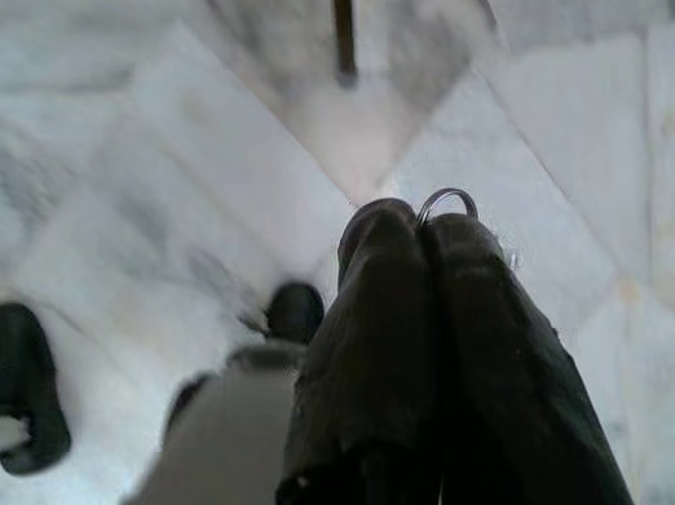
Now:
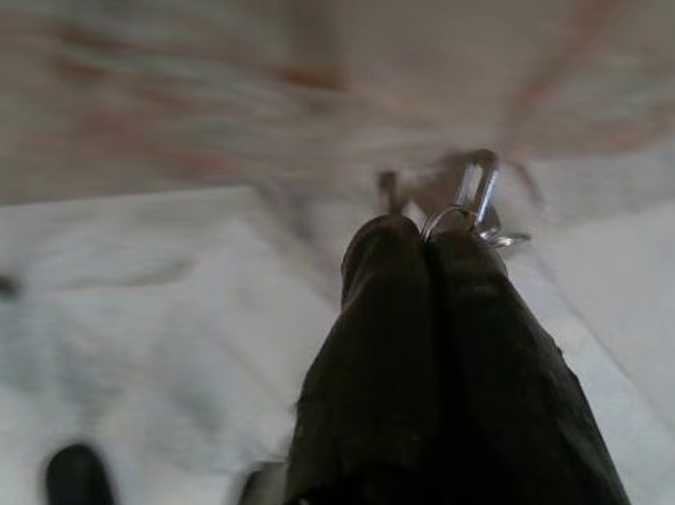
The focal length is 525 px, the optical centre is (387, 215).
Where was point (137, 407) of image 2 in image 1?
[82, 214]
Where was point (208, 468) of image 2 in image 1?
[158, 273]
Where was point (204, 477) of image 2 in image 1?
[155, 282]
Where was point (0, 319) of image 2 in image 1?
out of view
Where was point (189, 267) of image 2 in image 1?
[129, 76]
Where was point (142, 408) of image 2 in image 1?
[88, 215]
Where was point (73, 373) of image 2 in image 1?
[11, 179]
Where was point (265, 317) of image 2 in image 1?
[212, 128]
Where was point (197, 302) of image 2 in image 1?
[139, 112]
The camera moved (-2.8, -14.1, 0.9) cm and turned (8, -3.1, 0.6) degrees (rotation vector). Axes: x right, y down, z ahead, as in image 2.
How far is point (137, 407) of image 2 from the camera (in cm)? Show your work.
Match in image 1: (82, 214)
Lens distortion: small
Without the rotation = (82, 214) rotated by (-8, 3.1, -0.6) degrees = (117, 290)
Disparity in y = 290 - 407 = -117 px
Pixels from centre = 290 - 215 = 75 px
Depth = (focal length * move down - pixels from centre * move ahead) / disparity = (525 * (-14.1) - 75 * 0.9) / (-117) = (-7402.5 - 67.5) / (-117) = -7470 / (-117) = 63.8 cm
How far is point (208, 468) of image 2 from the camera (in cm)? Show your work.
Match in image 1: (158, 273)
Lens distortion: small
Without the rotation = (158, 273) rotated by (-8, 3.1, -0.6) degrees = (187, 349)
Disparity in y = 349 - 468 = -119 px
Pixels from centre = 349 - 215 = 134 px
Depth = (focal length * move down - pixels from centre * move ahead) / disparity = (525 * (-14.1) - 134 * 0.9) / (-119) = (-7402.5 - 120.6) / (-119) = -7523.1 / (-119) = 63.2 cm
